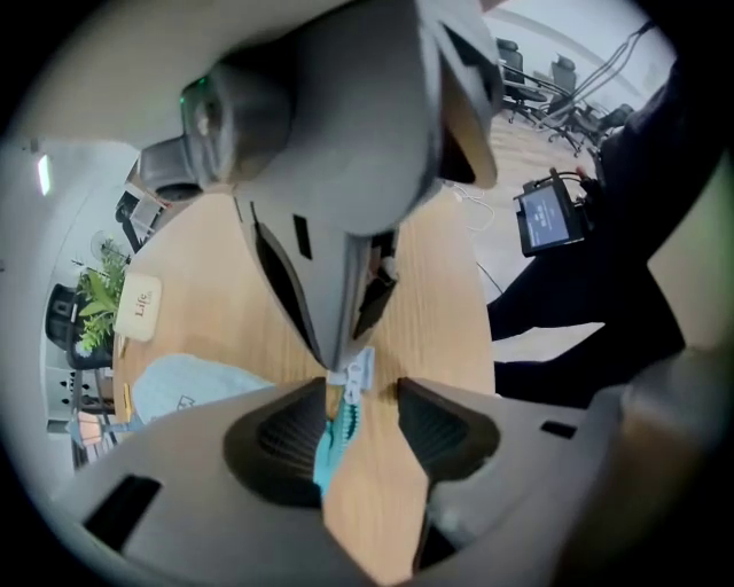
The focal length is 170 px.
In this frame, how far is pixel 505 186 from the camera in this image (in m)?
1.03

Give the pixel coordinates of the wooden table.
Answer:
(430, 299)

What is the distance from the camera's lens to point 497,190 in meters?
1.01

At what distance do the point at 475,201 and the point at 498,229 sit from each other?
10.50 inches

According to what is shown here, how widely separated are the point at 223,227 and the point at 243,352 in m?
0.19

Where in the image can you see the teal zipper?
[336, 435]

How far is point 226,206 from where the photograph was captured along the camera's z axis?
0.23 metres

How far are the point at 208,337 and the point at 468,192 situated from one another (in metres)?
1.51

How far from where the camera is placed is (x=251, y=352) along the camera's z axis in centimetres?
15.2

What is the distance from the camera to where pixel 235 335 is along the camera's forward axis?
159 millimetres

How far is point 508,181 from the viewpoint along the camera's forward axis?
1032 mm

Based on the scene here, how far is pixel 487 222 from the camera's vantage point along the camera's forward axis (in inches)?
36.90

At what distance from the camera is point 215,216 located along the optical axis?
8.85 inches

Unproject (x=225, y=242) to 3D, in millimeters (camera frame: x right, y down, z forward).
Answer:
(-194, -72, 199)

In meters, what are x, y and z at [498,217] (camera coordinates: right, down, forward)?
(0.908, -0.520, 0.945)
